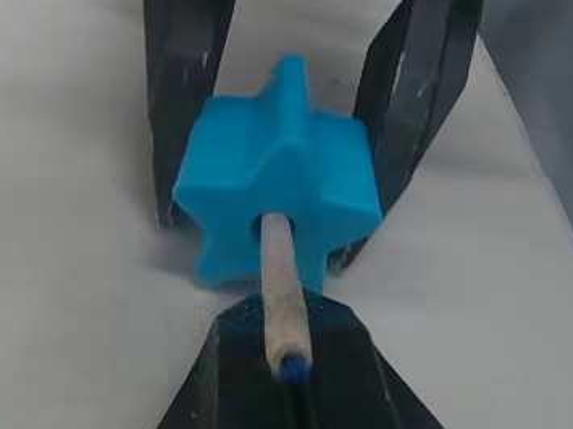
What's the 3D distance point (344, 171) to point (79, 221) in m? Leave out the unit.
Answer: 0.052
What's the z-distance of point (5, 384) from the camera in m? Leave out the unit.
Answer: 0.093
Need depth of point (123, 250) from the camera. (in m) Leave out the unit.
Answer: 0.117
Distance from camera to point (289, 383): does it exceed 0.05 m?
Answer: yes
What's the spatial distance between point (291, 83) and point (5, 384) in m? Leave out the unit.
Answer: 0.067
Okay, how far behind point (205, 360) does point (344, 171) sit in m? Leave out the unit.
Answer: 0.031
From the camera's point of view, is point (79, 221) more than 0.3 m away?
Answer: no
